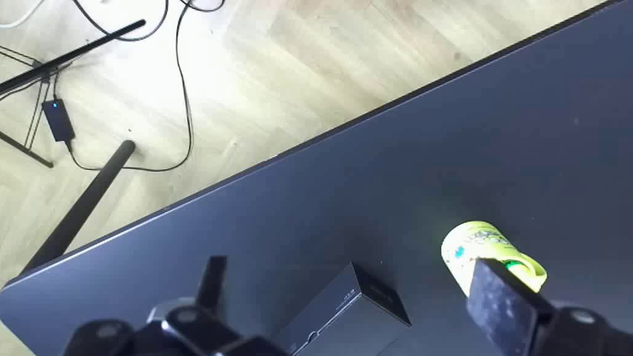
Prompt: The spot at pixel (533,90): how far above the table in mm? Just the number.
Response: 0

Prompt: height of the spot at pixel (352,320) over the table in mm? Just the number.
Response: 78

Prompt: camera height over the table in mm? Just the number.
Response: 559

